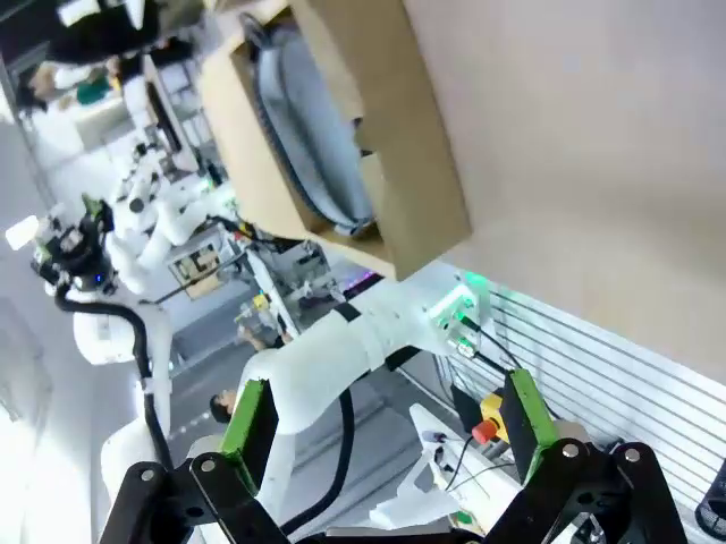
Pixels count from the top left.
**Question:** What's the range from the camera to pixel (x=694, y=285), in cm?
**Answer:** 18.5 centimeters or so.

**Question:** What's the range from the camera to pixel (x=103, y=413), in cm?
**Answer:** 306.3 centimeters or so.

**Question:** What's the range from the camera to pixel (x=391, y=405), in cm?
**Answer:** 356.5 centimeters or so.

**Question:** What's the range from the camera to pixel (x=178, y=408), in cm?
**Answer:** 427.1 centimeters or so.

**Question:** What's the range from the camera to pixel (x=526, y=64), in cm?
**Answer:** 21.0 centimeters or so.

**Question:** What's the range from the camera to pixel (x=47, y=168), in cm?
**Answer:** 409.9 centimeters or so.

